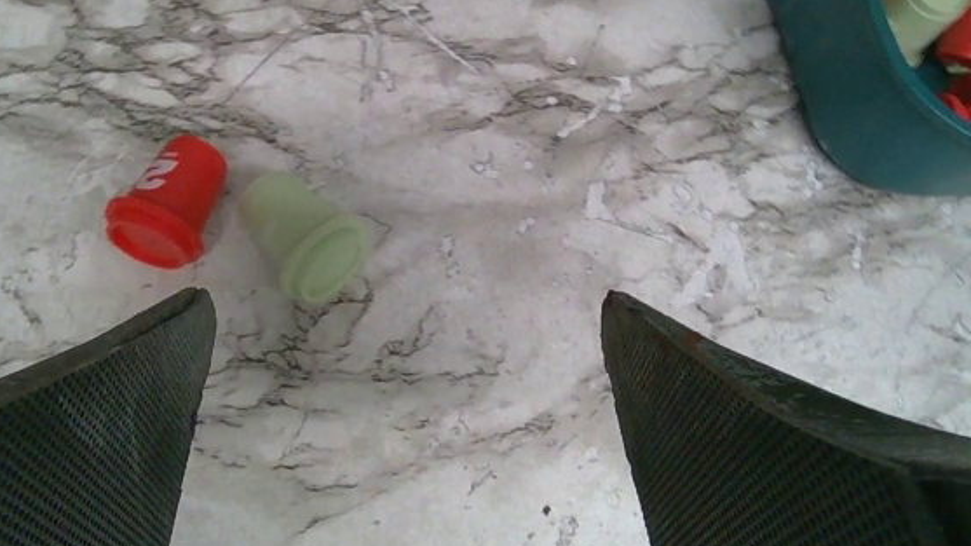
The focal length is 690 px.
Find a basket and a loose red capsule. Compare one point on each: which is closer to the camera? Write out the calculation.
Basket: pixel (832, 46), depth ≈ 27.7 cm
Loose red capsule: pixel (169, 203), depth ≈ 23.4 cm
Compare the depths: 23.4 < 27.7
Closer to the camera: loose red capsule
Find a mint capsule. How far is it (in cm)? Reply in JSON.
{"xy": [305, 238], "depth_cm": 23.2}
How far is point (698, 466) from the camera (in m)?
0.099
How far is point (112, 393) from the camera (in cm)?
10.1
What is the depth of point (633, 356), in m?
0.128
